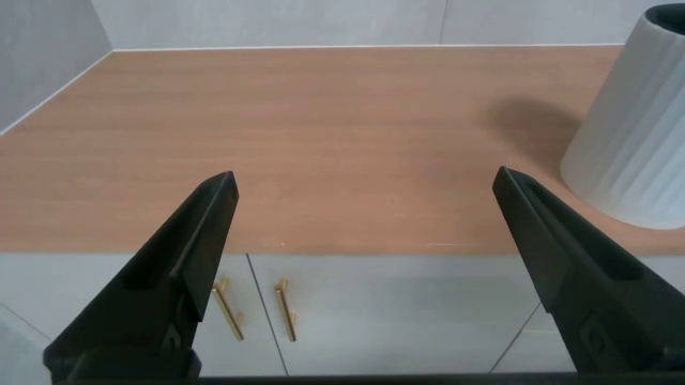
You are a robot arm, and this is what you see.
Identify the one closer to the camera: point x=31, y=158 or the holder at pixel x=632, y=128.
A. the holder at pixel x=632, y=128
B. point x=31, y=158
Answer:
A.
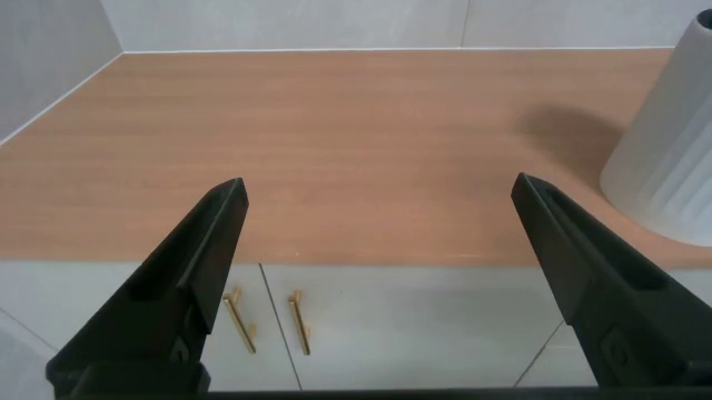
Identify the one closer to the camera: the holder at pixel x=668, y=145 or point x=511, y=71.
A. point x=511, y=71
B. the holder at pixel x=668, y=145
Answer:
B.
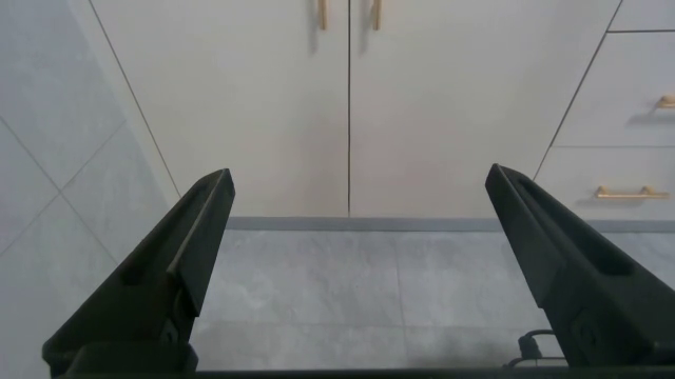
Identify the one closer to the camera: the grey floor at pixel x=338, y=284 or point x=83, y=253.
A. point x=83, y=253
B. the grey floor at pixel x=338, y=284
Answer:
A.
